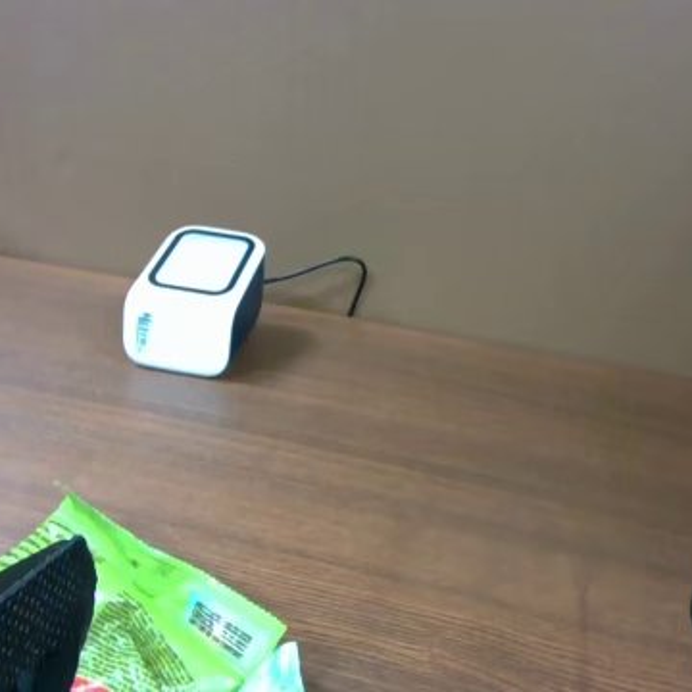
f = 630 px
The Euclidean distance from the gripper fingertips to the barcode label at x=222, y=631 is 20 centimeters.
